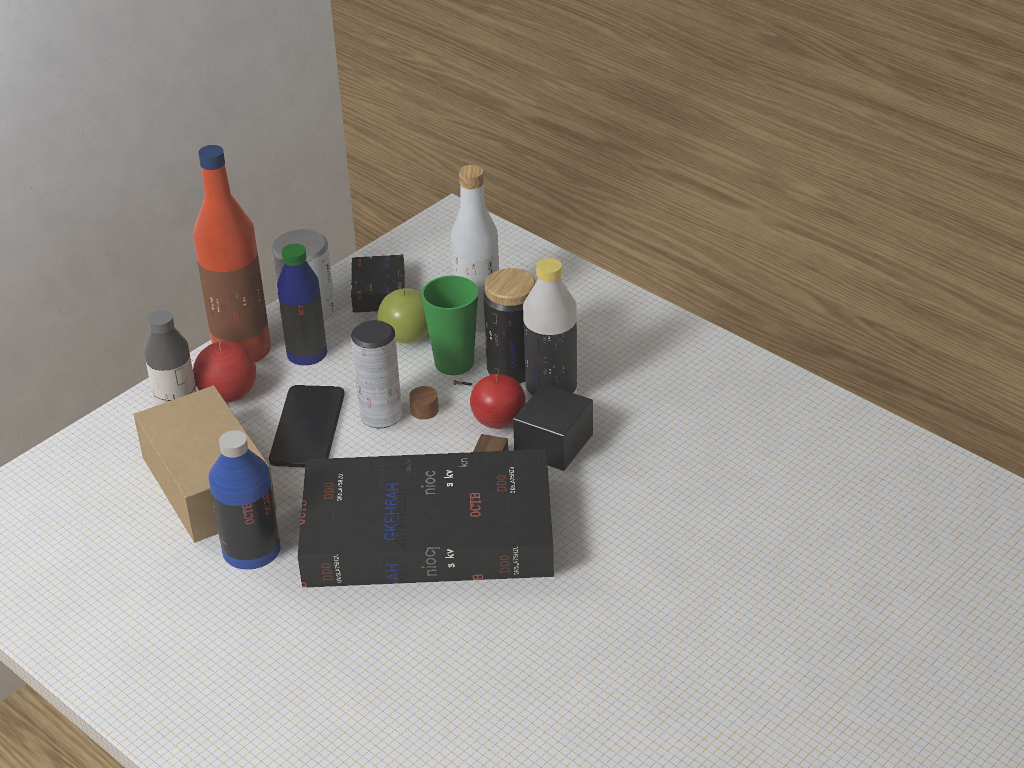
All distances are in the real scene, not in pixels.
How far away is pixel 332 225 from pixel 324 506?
881 mm

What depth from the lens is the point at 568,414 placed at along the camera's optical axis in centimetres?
213.3

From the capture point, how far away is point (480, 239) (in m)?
2.265

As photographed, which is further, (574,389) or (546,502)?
(574,389)

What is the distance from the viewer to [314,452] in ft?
7.110

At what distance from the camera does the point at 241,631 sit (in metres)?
1.955

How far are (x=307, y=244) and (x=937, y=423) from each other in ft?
4.344

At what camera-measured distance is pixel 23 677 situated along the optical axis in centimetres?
194.2

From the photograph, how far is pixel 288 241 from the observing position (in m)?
2.336

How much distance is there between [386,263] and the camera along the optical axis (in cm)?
242.8

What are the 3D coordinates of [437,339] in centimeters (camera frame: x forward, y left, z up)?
(225.0, 9.4, 5.6)

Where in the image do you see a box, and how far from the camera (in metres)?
(375, 280), 2.399 metres

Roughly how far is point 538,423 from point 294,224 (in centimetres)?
78.6

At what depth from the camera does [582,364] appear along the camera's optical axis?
7.533 feet

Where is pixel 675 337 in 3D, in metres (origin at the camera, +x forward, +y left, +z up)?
(2.334, -0.213, 0.061)

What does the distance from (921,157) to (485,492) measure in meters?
2.073

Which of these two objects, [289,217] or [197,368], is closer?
[197,368]

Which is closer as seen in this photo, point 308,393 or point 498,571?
point 498,571

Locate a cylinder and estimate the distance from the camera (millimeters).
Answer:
(424, 402), 2208 millimeters
